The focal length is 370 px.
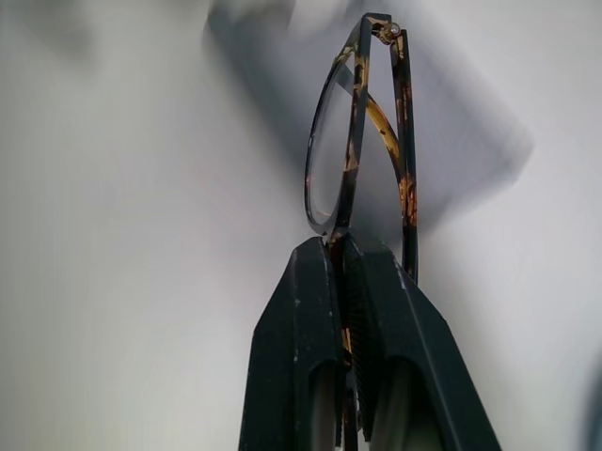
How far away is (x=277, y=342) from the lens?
0.063 meters

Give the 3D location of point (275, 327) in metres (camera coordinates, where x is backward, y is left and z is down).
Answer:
(-0.066, 0.004, 0.018)

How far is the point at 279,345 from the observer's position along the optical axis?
62mm

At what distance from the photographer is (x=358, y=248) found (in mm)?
78

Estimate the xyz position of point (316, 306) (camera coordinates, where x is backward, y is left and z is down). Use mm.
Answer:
(-66, -4, 15)

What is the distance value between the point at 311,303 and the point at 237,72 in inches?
7.46

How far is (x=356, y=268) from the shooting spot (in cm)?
7.4

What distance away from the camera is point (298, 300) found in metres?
0.068

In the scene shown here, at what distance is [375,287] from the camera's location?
6.8 centimetres

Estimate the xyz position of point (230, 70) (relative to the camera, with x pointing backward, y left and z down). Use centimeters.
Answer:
(-22.0, 3.9, -9.2)

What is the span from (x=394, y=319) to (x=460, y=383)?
0.014m

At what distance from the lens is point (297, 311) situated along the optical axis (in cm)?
6.5

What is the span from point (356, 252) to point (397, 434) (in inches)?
1.34

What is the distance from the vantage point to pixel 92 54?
19.8 centimetres

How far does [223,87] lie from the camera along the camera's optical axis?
0.214m
